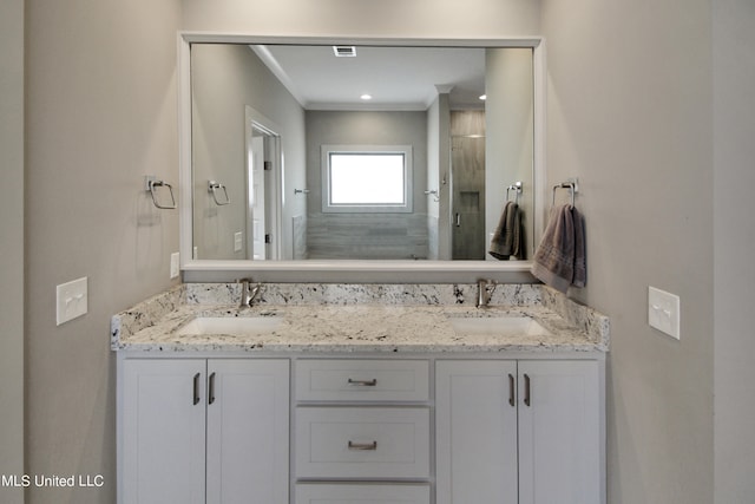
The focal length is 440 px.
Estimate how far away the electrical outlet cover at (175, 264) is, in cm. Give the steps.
Edge pixels: (174, 252), (174, 278)
Physical size ≈ 12.1 cm
Size in the image = 278 - 252 = 26 px
Depth = focal length × physical size / size in the image = 440 × 12.1 / 26 = 204.8 cm
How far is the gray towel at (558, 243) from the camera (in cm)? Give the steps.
Edge pixels: (564, 204), (564, 293)
Physical size ≈ 34.7 cm
Size in the image = 293 - 204 = 89 px
Depth = focal length × physical size / size in the image = 440 × 34.7 / 89 = 171.6 cm
